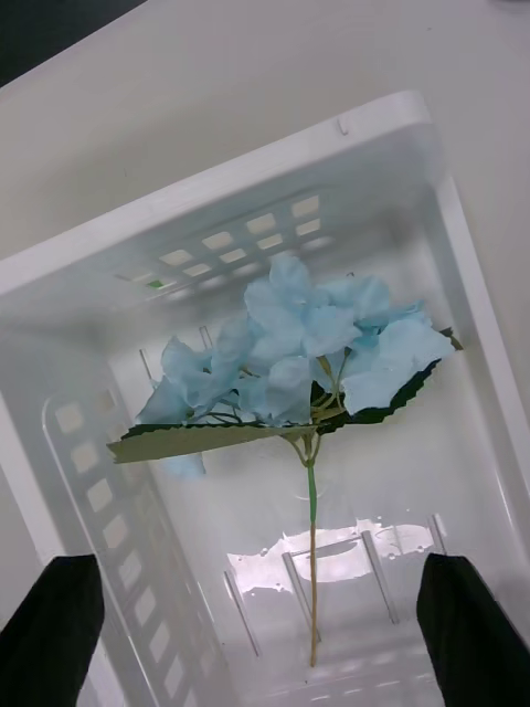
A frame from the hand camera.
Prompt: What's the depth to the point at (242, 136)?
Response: ~29.6 centimetres

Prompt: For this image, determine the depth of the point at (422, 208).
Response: ~27.2 centimetres

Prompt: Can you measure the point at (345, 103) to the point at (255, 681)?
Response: ~42.4 centimetres

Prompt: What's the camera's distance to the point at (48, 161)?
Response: ~31.3 centimetres

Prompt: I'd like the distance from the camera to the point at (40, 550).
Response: ~21.9 centimetres

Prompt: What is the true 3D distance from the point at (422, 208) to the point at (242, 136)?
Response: ~13.1 centimetres

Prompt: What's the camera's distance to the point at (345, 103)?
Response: ~28.7 centimetres

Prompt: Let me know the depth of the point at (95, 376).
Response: ~29.4 centimetres

